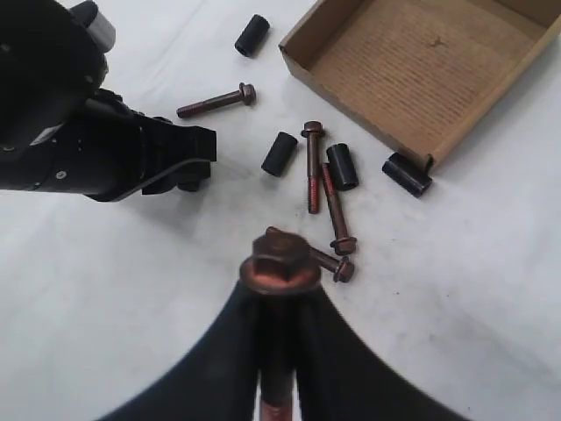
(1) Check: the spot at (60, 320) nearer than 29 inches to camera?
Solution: Yes
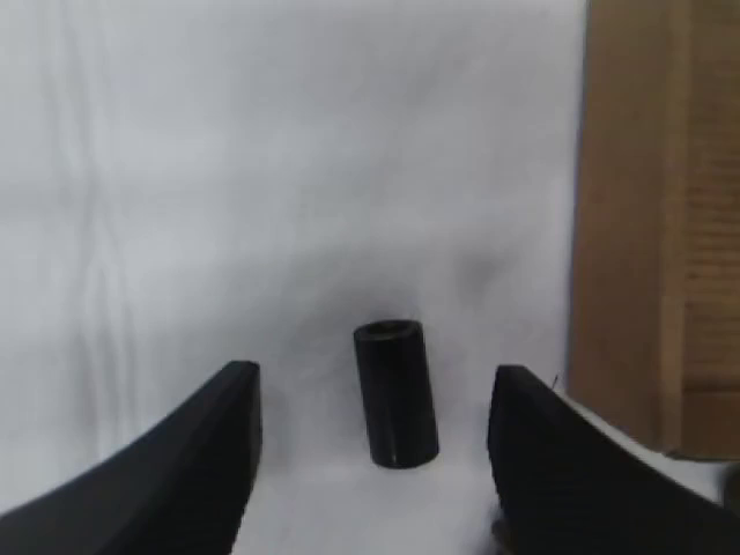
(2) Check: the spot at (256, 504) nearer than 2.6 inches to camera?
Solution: No
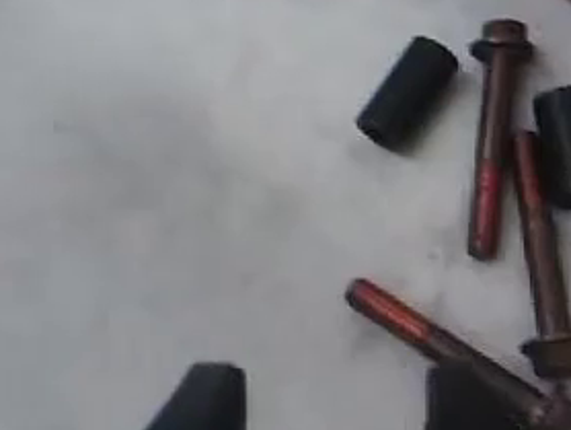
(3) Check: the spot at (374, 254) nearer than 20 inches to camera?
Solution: Yes
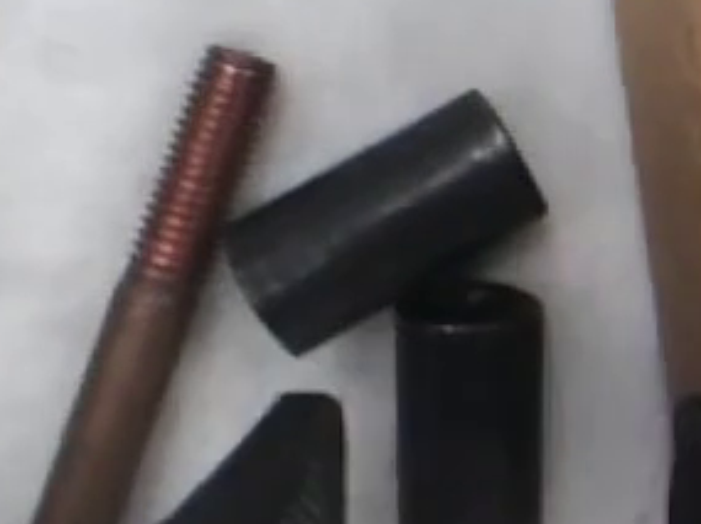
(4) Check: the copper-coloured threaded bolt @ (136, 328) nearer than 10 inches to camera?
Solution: Yes
